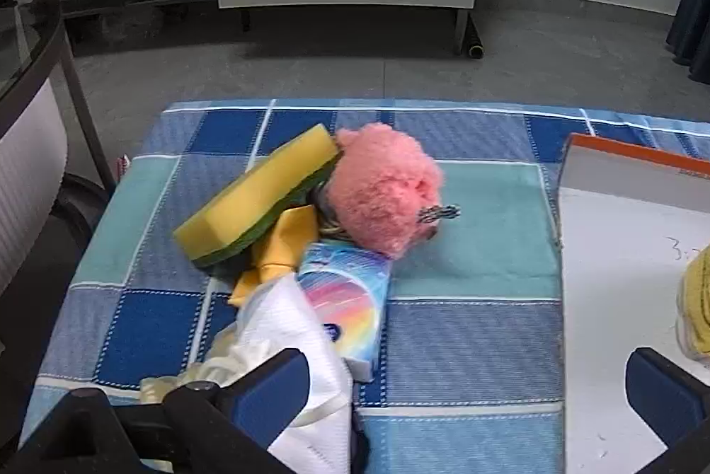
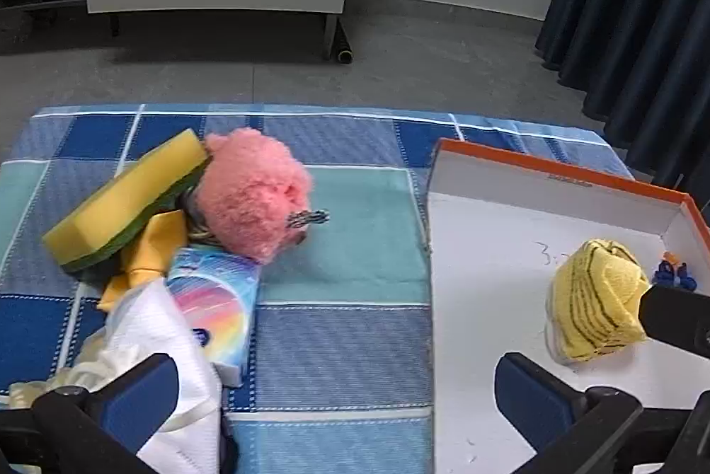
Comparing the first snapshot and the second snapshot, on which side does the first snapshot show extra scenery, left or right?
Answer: Left.
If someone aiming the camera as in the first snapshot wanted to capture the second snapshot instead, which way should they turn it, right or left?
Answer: Right.
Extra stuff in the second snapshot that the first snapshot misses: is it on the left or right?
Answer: Right.
